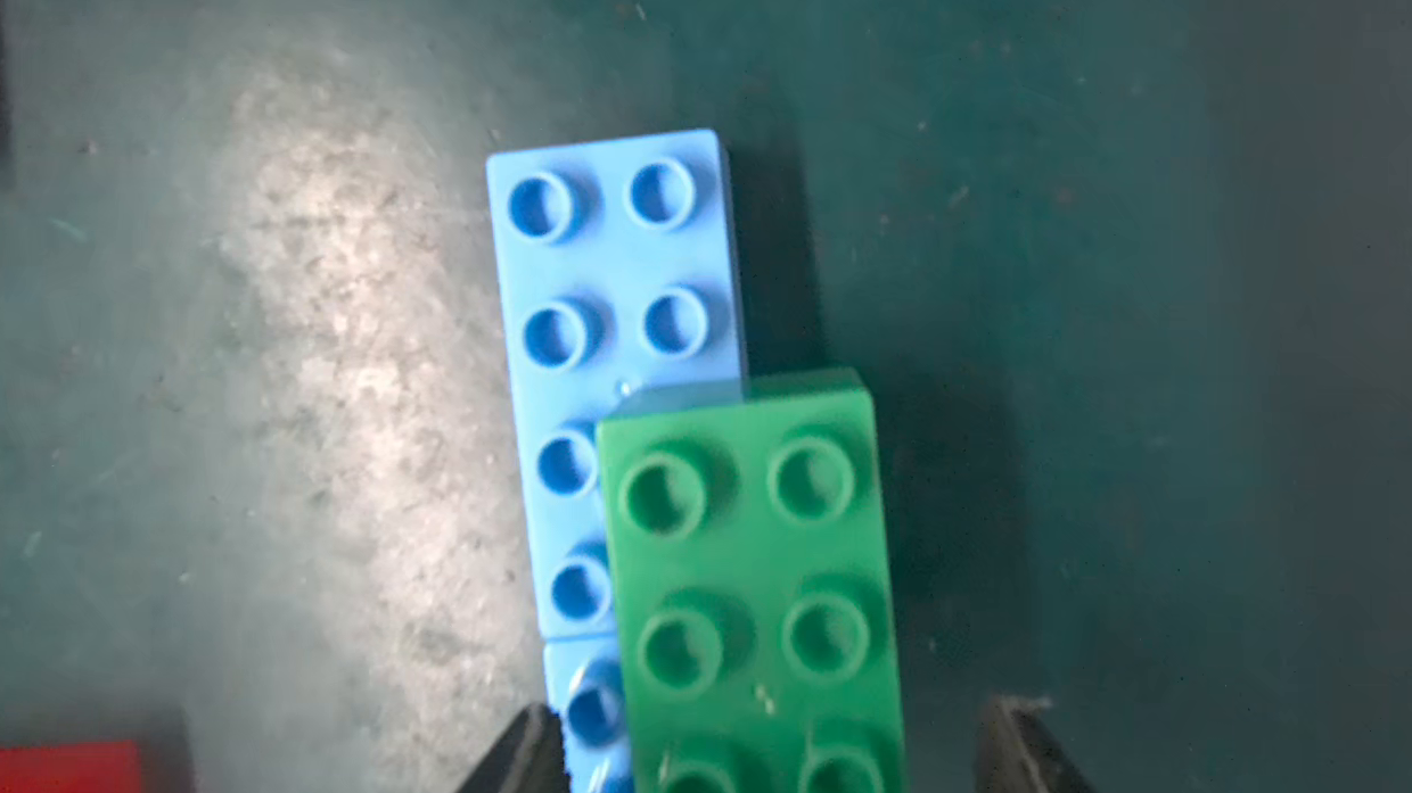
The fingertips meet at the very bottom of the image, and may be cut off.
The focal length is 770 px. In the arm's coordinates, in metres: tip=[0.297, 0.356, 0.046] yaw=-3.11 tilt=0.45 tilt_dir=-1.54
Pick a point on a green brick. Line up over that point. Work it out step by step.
Green brick: pixel (757, 662)
Going straight down, the gripper lands at: (745, 758)
Offset right in the picture ≈ 0.001 m
Offset up in the picture ≈ 0.014 m
Picture right, in the arm's axes = (cos(yaw), sin(yaw)) = (cos(-3.11), sin(-3.11)) = (-1.000, -0.032)
Picture up, in the arm's axes = (-sin(yaw), cos(yaw)) = (0.032, -1.000)
Move = offset right * picture right + offset up * picture up = 0.001 * (-1.000, -0.032) + 0.014 * (0.032, -1.000) = (-0.001, -0.014) m
Goal = tip + move = (0.297, 0.356) + (-0.001, -0.014) = (0.296, 0.342) m
Distance to move = sqrt((-0.001)^2 + (-0.014)^2) = 0.014 m
Lined up already (within 0.02 m)? 0.014 < 0.02, so yes
